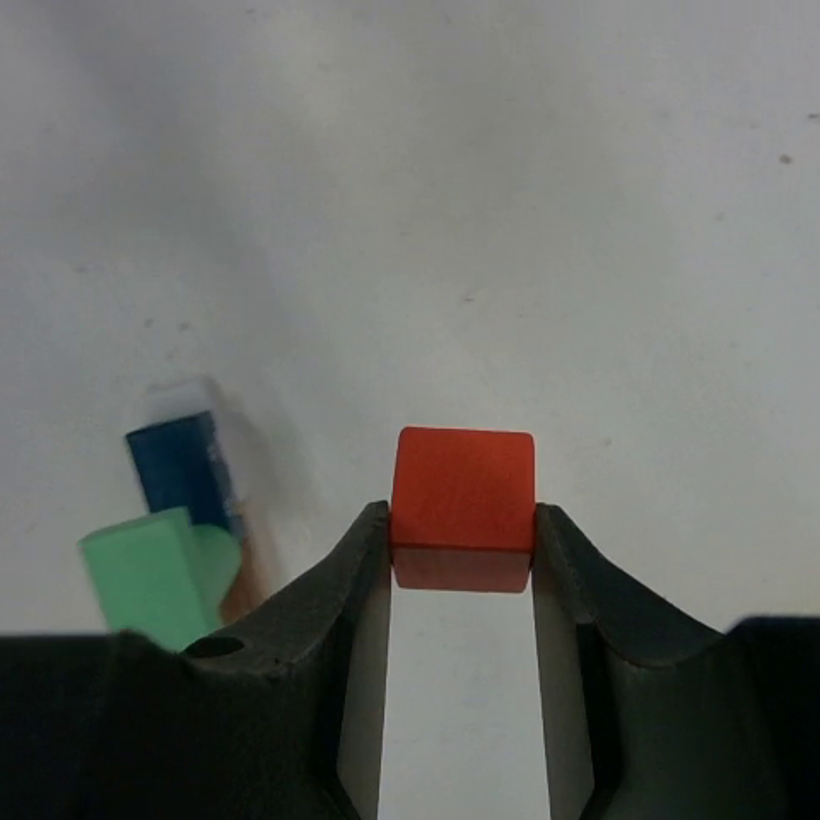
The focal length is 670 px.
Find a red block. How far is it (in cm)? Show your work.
Position in the image: (465, 496)
Edge pixels: (462, 429), (462, 590)
Size in the image = 590 − 429 = 161 px
Actual size ≈ 3.5 cm
Distance from the camera = focal length × actual size / size in the image = 670 × 3.5 / 161 = 14.6 cm
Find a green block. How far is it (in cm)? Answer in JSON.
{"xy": [151, 569], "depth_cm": 20.6}
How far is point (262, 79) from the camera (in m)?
0.283
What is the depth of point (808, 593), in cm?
36.8
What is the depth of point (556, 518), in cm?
13.1
